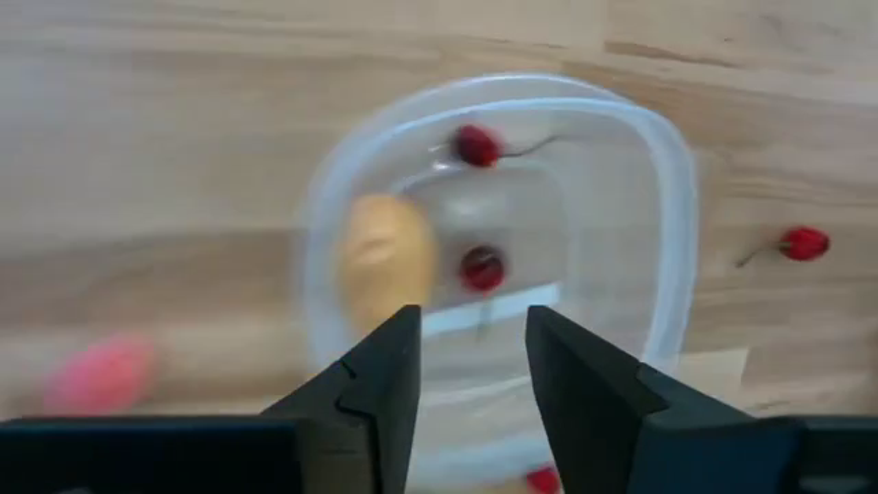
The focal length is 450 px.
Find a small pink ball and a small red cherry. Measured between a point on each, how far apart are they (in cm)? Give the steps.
Small pink ball: pixel (99, 384), depth ~ 19.6 cm
Small red cherry: pixel (473, 142), depth ~ 20.8 cm
Offset across the image ~ 20.1 cm
Depth offset = 20.8 - 19.6 = 1.2 cm
Straight-line distance = sqrt(offset across the image**2 + depth offset**2) = sqrt(20.1**2 + 1.2**2) = 20.1 cm
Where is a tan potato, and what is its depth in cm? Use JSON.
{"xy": [388, 244], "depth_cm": 17.1}
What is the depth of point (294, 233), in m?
0.201
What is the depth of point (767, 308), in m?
0.301
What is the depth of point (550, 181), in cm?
22.9
